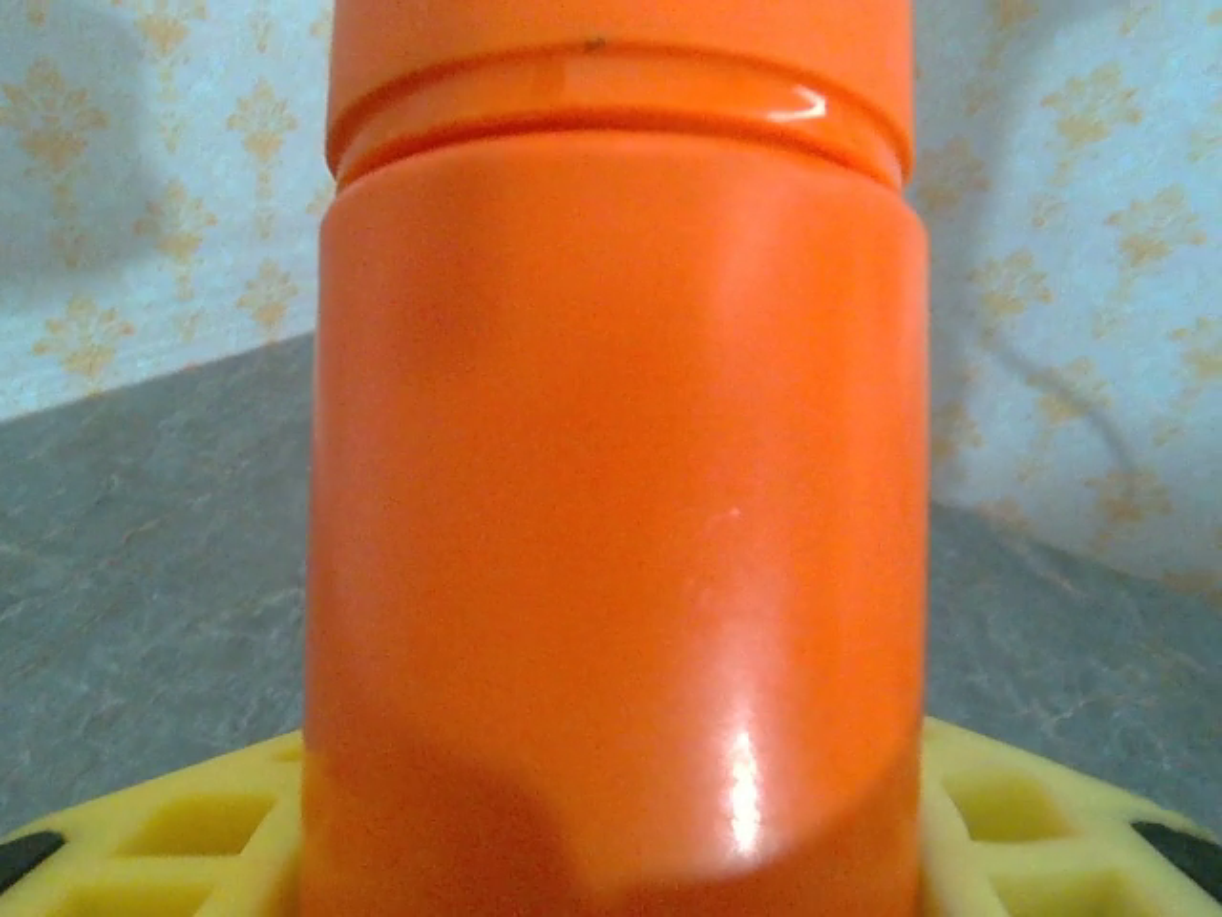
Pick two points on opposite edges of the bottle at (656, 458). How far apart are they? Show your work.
Real size ~ 4.9 cm
Endpoints: (316, 458), (927, 458)
Apparent size = 927 - 316 = 611 px
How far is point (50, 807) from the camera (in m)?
0.24
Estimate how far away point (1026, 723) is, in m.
0.37
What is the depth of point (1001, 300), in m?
0.56
